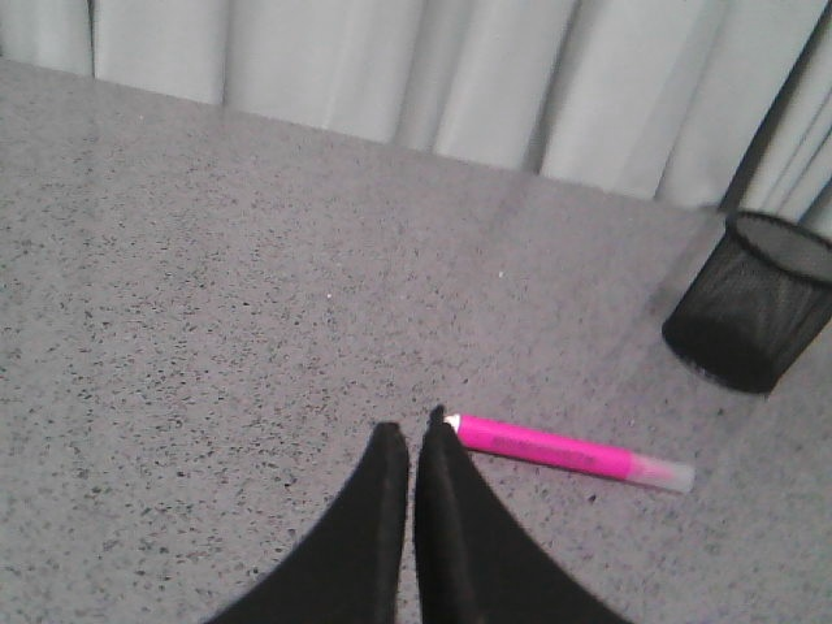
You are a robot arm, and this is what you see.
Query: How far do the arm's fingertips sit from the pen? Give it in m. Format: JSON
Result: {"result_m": 0.230}
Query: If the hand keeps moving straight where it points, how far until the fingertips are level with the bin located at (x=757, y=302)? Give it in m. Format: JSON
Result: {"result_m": 0.268}
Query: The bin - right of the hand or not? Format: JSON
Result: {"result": true}
